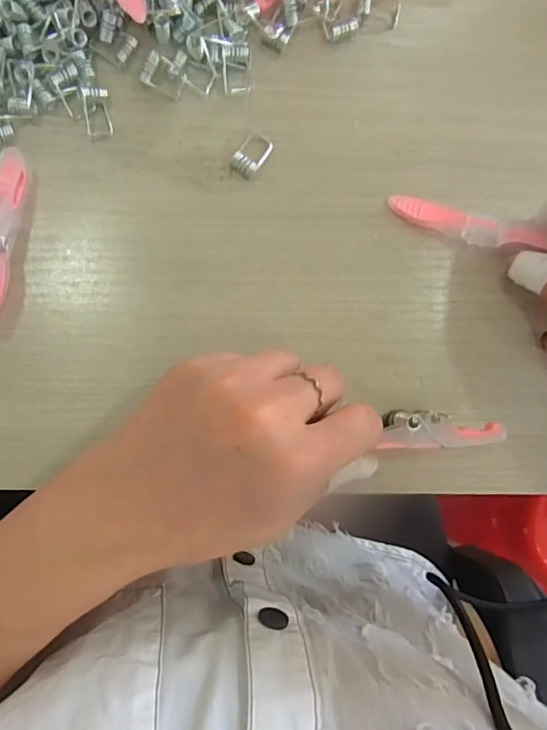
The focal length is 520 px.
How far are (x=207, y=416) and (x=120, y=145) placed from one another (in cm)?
15.1

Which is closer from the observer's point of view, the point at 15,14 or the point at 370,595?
the point at 15,14

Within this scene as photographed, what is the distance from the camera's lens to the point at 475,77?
0.287m

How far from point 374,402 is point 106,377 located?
0.131 meters

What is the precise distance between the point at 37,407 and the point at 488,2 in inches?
12.35

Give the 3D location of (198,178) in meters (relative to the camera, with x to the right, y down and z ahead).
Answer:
(-0.039, -0.093, 0.256)

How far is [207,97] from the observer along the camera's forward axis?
0.851 ft

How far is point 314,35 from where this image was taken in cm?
27.1

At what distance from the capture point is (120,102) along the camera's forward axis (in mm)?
251

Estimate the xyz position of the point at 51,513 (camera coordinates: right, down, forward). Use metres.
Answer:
(-0.087, 0.058, 0.191)

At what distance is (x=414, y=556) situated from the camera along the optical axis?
1.423ft

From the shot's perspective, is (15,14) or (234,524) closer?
(234,524)

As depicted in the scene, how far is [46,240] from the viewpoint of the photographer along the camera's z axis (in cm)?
24.1

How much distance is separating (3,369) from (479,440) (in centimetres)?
22.2

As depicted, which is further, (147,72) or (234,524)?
(147,72)

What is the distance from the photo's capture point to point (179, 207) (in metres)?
0.253

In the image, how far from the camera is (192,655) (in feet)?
0.708

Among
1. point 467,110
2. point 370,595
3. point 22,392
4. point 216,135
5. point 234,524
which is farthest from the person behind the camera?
point 370,595

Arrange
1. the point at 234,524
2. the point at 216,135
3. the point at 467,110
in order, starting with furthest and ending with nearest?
1. the point at 467,110
2. the point at 216,135
3. the point at 234,524

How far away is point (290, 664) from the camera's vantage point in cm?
22.3

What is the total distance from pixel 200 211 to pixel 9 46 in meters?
0.118

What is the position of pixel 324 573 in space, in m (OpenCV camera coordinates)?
(0.031, 0.138, 0.346)

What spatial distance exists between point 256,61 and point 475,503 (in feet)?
1.810
